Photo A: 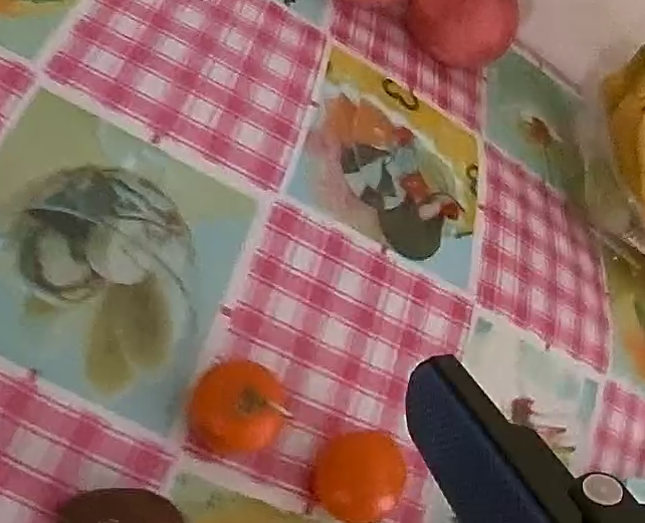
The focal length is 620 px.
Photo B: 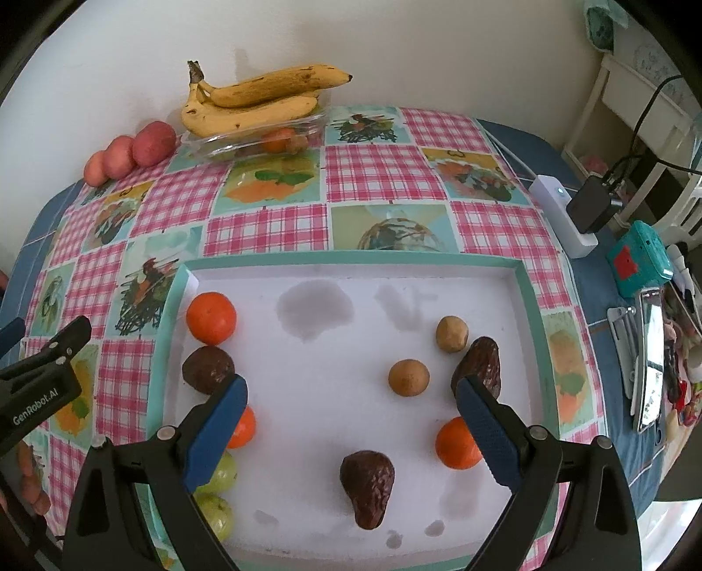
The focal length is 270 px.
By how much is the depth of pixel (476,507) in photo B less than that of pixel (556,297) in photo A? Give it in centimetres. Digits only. 22.5
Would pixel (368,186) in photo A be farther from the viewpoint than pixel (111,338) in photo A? Yes.
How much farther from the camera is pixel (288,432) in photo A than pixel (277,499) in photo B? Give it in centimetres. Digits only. 10.6
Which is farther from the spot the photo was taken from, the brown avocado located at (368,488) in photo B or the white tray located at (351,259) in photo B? white tray
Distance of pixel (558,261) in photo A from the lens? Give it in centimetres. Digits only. 37.9
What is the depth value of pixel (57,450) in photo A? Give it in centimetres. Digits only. 19.9
